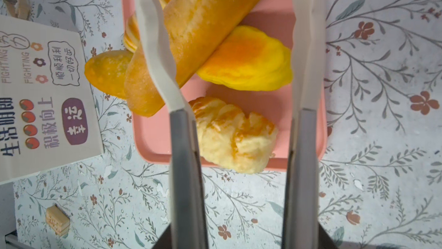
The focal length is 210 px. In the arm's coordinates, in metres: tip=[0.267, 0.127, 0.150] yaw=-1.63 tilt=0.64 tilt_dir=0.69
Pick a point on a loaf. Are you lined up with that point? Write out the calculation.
Loaf: at (201, 27)
Spot straight below the gripper: (302, 151)
Error right in the image ≈ -0.067 m
Error up in the image ≈ 0.107 m
Image right, in the arm's axes = (cos(yaw), sin(yaw)) = (cos(-1.63), sin(-1.63)) = (-0.059, -0.998)
Image up, in the arm's axes = (-sin(yaw), cos(yaw)) = (0.998, -0.059)
Move = error right × image right + error up × image up = -0.067 × (-0.059, -0.998) + 0.107 × (0.998, -0.059) = (0.111, 0.061) m
Target = tip + move = (0.267, 0.127) + (0.111, 0.061) = (0.378, 0.188) m
Length of the move = √(0.111² + 0.061²) = 0.127 m
Lined up (within 0.02 m)? 0.127 ≥ 0.02, so no
